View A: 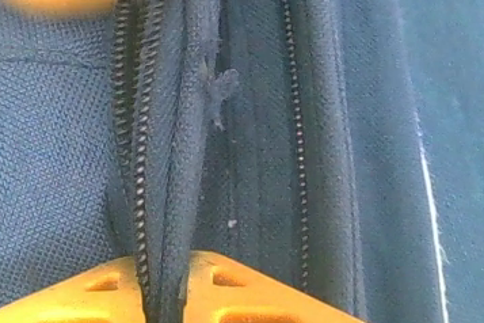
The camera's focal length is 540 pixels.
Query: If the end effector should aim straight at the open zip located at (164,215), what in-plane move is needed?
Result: left: 0.000 meters and up: 0.019 meters
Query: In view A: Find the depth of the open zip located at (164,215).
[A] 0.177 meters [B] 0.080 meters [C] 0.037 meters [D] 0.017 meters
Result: B
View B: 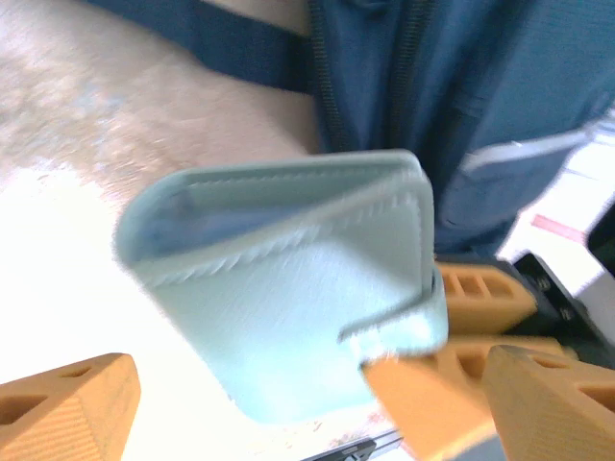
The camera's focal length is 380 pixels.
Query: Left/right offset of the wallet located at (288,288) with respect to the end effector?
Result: left: 0.004 meters
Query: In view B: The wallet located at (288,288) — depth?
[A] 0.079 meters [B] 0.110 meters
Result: A
